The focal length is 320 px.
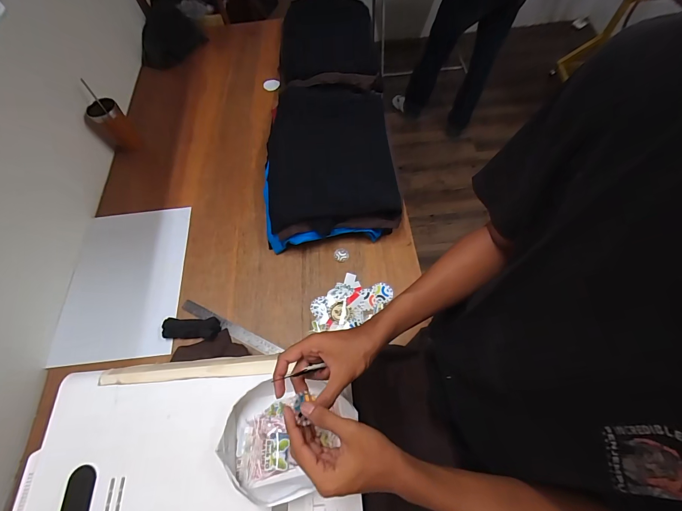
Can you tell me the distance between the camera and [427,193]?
6.129 feet

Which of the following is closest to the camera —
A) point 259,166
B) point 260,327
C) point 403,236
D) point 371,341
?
point 371,341

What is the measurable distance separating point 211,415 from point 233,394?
0.045 meters

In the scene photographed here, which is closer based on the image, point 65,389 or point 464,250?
point 464,250

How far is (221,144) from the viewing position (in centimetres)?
102.8

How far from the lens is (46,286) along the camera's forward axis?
796mm

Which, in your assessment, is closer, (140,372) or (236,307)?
(140,372)

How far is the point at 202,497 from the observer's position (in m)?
0.482

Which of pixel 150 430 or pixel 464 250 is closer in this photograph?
pixel 464 250

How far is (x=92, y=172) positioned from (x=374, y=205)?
848 mm

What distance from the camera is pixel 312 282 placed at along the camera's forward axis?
80.7 centimetres

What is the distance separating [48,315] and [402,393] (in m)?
0.884

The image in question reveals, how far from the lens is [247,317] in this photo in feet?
2.510

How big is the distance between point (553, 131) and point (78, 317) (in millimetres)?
1074

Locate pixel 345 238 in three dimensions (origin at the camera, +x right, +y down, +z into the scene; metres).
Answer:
(0.011, -0.047, 0.848)

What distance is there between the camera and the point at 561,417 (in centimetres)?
32.5

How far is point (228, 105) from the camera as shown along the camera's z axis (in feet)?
3.434

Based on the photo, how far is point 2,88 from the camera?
792mm

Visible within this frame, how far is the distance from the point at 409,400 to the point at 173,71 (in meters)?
1.404

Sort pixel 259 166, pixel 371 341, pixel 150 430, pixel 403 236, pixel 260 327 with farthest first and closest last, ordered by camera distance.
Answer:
pixel 259 166 → pixel 403 236 → pixel 260 327 → pixel 150 430 → pixel 371 341

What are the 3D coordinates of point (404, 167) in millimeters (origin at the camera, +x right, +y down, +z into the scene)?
(393, -547, 1963)

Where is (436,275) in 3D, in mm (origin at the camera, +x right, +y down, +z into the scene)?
(138, 29, 454)

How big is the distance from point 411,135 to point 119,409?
6.937 feet
